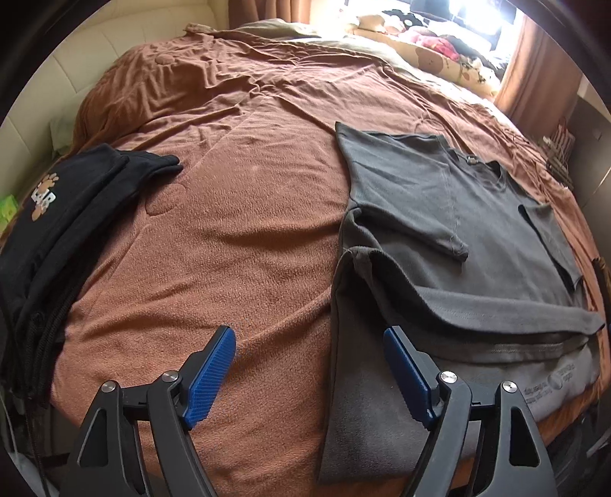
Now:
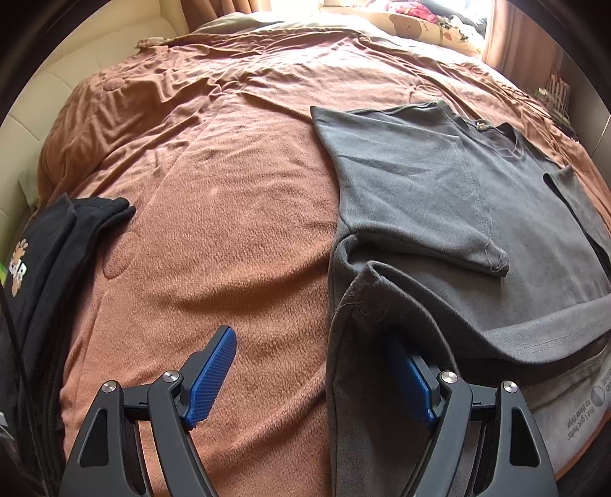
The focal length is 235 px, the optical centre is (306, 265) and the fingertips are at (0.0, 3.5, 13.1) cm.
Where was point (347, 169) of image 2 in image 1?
[358, 171]
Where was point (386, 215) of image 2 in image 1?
[381, 203]
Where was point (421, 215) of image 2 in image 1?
[406, 210]
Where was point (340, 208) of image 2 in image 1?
[350, 194]
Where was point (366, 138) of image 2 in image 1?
[374, 153]
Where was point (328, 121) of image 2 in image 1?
[348, 136]
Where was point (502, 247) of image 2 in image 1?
[465, 242]
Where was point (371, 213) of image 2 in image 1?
[371, 201]
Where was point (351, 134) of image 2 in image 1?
[363, 149]
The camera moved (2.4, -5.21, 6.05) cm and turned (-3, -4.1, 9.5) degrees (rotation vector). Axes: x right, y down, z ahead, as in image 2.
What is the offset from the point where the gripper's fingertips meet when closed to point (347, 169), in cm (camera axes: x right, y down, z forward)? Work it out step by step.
In image 1: (358, 171)
Lens distortion: too large to triangulate
Estimated depth ≈ 18.5 cm
Right of the camera ≈ 3.4 cm
Down from the camera ≈ -8.1 cm
Offset = (right, down, depth) - fingertips = (3.4, -8.1, 18.5) - (0.0, 3.5, 13.1) = (3.4, -11.6, 5.4) cm
Between the fingers? no
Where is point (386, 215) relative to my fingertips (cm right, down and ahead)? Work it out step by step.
In image 1: (381, 203)
Lens distortion: small
With the camera's turn undone = (381, 203) rotated by (3, 4.1, -9.5) degrees = (388, 174)
Parallax in y = 174 - 215 = -41 px
Pixels from centre = 174 - 265 = -91 px
Depth = (focal length * move down - pixels from centre * move ahead) / parallax = (235 * (-5.21) - (-91) * 6.05) / (-41) = (-1224.35 - (-550.55)) / (-41) = -673.8 / (-41) = 16.4 cm
Right of the camera ≈ 5.8 cm
Down from the camera ≈ -3.7 cm
Offset = (right, down, depth) - fingertips = (5.8, -3.7, 16.4) - (0.0, 3.5, 13.1) = (5.8, -7.2, 3.3) cm
Between the fingers? no
